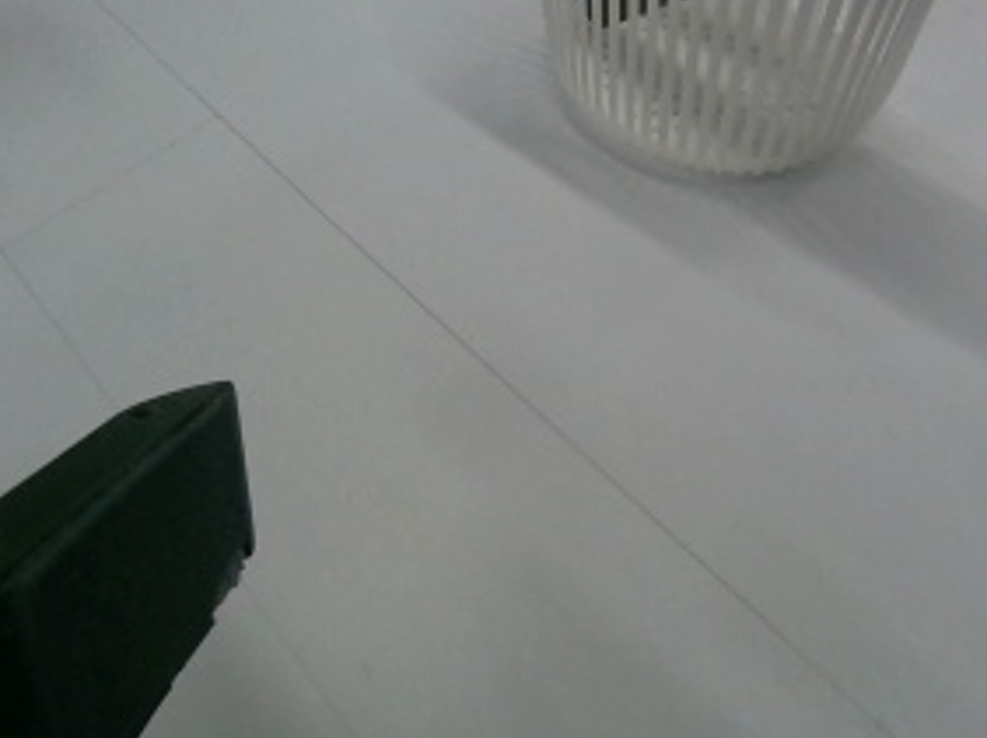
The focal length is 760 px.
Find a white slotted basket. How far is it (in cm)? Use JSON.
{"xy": [729, 50], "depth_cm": 21.8}
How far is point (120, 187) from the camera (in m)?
0.283
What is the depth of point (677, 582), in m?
0.197
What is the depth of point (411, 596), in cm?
20.0
